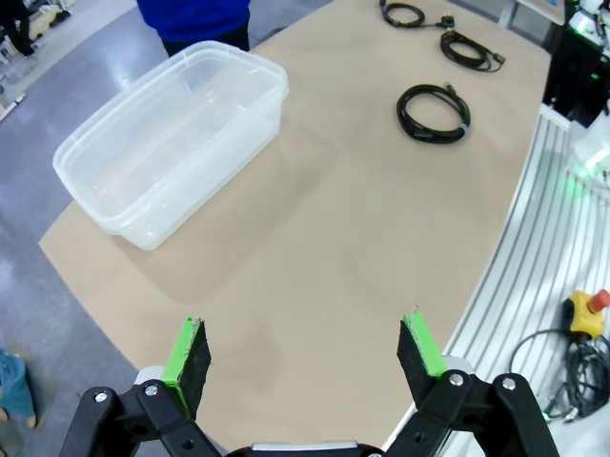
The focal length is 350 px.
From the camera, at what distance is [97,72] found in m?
2.077

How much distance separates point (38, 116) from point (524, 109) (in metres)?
2.844

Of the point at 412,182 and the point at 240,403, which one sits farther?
the point at 412,182

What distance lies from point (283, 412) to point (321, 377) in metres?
0.061

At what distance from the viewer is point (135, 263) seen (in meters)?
0.450

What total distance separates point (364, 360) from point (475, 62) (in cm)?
66.7

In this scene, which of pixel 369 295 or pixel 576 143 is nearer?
pixel 369 295

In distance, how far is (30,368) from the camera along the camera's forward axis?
1.155m

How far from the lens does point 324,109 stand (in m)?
0.577

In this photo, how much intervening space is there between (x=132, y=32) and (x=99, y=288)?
2833 millimetres

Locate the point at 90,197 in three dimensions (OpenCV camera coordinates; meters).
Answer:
(-0.310, -0.054, 0.434)

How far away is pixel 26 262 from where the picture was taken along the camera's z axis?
1402mm

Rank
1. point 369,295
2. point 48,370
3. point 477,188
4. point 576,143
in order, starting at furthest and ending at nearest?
point 48,370, point 576,143, point 477,188, point 369,295

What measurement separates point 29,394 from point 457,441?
5.312 feet

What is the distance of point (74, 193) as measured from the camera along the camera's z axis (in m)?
0.361

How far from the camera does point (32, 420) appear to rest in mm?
1009

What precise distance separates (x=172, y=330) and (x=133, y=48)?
8.683ft

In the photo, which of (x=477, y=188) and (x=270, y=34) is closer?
(x=477, y=188)

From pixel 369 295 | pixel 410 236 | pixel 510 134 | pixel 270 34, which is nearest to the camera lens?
pixel 369 295

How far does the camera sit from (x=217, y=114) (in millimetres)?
562

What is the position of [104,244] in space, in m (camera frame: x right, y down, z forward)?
(-0.302, 0.015, 0.464)

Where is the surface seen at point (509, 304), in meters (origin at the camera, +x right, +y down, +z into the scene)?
(0.386, 0.131, 0.563)

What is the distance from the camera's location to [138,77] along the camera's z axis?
2004 millimetres
